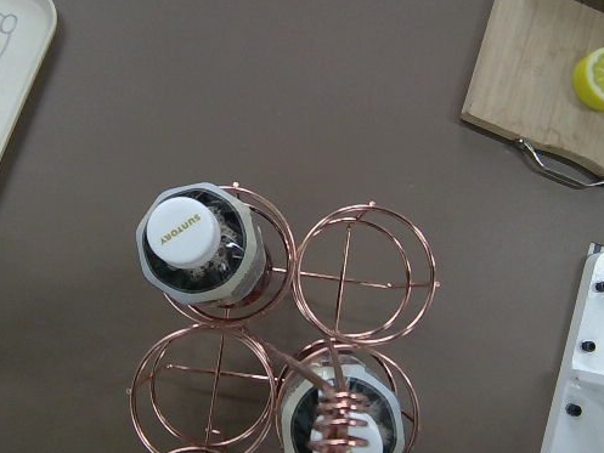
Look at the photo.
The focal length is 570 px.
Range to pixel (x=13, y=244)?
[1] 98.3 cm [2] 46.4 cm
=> [2] 46.4 cm
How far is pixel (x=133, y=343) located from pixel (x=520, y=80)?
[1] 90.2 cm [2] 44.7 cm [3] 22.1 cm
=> [2] 44.7 cm
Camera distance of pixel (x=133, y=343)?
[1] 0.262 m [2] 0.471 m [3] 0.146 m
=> [2] 0.471 m
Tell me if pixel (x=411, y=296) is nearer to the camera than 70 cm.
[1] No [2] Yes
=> [2] Yes
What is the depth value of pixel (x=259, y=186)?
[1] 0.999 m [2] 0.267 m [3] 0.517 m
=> [3] 0.517 m
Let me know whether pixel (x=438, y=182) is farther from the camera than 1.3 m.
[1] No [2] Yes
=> [1] No
